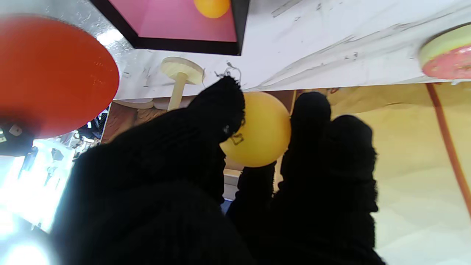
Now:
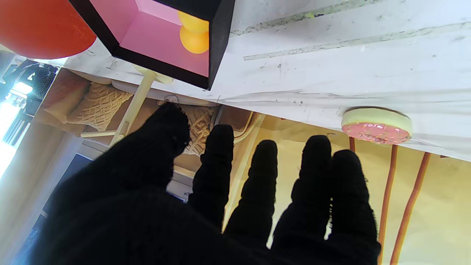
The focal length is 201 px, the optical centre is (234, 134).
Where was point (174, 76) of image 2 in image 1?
[200, 53]
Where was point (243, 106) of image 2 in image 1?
[284, 87]
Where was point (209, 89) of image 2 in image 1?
[239, 55]
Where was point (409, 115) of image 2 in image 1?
out of view
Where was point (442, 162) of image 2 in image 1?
out of view
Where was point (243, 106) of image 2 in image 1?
[284, 86]
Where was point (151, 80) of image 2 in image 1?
[182, 84]
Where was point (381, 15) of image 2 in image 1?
out of view
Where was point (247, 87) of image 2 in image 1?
[284, 56]
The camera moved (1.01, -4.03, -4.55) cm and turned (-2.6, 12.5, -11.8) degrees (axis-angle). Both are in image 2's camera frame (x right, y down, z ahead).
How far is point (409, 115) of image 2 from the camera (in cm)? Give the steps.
Match in image 1: out of view, so can't triangulate
Depth by eye: about 29.6 cm
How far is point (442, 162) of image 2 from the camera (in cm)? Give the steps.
Match in image 1: out of view, so can't triangulate
Depth by eye: about 43.1 cm
